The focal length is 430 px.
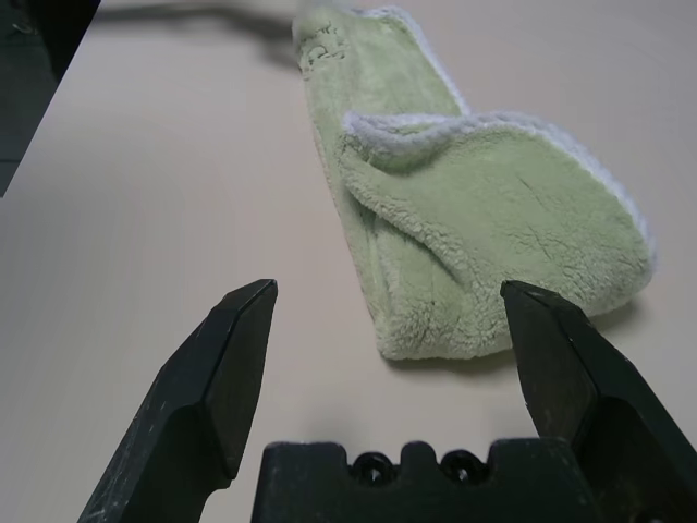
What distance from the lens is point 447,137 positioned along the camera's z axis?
0.524 ft

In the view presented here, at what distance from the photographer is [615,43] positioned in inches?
17.05

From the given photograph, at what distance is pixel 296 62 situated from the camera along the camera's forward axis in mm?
338

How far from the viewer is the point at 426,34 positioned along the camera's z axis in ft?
1.293

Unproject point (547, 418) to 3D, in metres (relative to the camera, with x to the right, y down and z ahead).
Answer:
(0.044, 0.034, 0.092)

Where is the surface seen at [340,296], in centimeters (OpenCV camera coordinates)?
(-0.2, 1.6, 20.1)

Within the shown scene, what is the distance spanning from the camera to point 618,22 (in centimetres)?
47.0

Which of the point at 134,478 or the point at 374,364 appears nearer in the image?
the point at 134,478

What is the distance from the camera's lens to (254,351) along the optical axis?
0.104 m

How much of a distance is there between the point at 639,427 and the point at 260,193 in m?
0.206

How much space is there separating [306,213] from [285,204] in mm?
13

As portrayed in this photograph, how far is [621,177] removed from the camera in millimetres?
285

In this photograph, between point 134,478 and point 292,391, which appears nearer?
point 134,478

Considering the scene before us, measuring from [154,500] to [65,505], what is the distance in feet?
0.348

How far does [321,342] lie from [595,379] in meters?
0.122

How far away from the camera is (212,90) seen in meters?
0.300

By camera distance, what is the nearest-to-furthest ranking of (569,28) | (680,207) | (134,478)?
1. (134,478)
2. (680,207)
3. (569,28)

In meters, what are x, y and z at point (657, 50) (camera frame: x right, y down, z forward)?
(0.324, -0.220, 0.432)

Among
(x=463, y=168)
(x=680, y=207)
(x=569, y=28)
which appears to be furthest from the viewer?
(x=569, y=28)

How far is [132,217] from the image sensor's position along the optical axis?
0.219 m

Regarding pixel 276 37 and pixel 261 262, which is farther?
pixel 276 37

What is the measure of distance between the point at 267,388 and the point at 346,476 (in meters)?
0.116

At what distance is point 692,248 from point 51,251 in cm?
34.9
